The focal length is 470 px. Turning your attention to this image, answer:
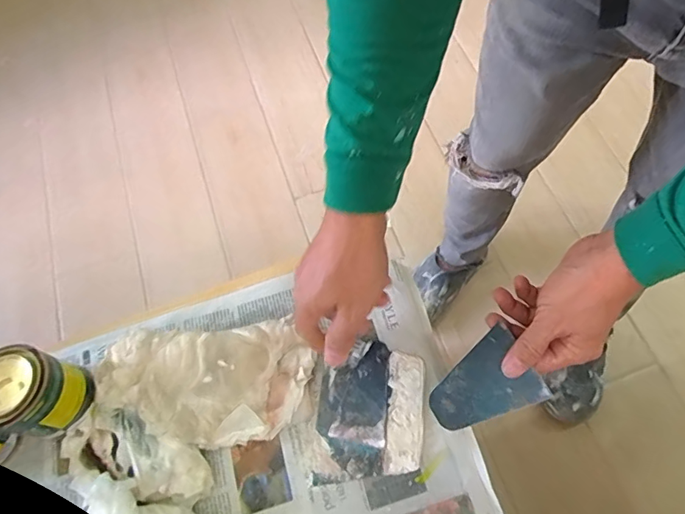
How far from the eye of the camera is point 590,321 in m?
0.371

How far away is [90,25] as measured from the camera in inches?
60.91

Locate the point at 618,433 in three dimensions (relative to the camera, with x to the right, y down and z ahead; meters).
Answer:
(0.564, 0.361, 0.937)

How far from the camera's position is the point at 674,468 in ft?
2.874

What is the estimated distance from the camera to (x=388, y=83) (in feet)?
1.074

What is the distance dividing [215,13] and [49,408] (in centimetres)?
142.9

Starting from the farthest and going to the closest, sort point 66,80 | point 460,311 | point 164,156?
point 66,80
point 164,156
point 460,311

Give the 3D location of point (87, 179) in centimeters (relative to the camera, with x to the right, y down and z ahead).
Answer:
(-66.3, -20.3, 128.1)

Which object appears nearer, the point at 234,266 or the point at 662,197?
the point at 662,197

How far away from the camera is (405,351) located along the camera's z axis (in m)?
0.484

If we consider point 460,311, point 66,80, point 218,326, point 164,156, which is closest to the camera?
point 218,326

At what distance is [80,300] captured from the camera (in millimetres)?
1171

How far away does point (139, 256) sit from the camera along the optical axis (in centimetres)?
121.5

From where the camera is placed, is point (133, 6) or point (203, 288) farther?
point (133, 6)

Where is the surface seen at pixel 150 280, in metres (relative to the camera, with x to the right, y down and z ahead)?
(-0.466, 0.057, 1.189)

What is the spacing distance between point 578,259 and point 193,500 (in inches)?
15.69

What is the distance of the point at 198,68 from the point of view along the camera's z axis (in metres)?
1.446

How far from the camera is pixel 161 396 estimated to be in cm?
45.8

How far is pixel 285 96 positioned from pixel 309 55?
156 mm

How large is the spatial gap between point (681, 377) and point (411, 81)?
1006 mm

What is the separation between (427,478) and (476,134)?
1.406 feet

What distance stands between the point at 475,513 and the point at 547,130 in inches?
17.38

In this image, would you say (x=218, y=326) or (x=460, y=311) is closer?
(x=218, y=326)
